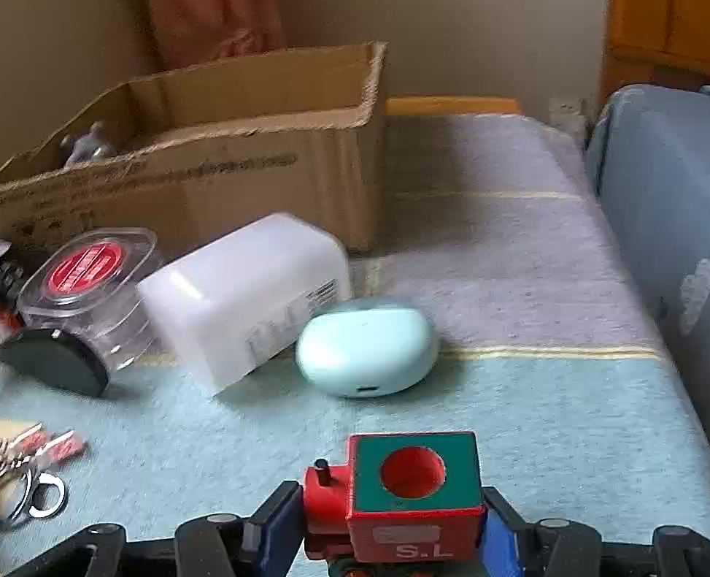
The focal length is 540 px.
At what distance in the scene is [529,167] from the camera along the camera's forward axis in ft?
1.285

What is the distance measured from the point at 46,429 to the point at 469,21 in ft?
3.965

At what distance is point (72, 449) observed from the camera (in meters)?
0.213

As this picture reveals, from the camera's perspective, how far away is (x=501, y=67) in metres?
1.191

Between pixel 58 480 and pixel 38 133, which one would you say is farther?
pixel 38 133

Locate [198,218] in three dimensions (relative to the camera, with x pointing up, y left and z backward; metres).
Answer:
(0.040, 0.086, -0.290)

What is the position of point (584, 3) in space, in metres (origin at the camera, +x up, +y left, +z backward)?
(0.687, -0.512, -1.063)

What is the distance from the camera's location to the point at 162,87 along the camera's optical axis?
483 millimetres

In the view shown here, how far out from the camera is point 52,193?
0.921 ft

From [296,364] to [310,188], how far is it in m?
0.092

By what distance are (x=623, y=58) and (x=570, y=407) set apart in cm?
102.6

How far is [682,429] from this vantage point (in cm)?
19.3

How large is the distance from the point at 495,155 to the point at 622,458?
0.285m

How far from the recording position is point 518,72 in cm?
119.4

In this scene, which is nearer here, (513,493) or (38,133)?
(513,493)

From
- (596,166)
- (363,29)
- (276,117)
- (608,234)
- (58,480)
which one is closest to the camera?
(58,480)

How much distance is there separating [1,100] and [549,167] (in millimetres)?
655

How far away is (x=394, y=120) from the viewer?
48.7 cm

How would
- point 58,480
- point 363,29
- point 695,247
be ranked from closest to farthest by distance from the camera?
point 58,480, point 695,247, point 363,29

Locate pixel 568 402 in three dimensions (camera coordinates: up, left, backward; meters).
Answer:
(-0.046, -0.090, -0.212)

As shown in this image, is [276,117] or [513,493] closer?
[513,493]

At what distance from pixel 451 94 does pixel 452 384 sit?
1.155 m

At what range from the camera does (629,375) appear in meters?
0.220
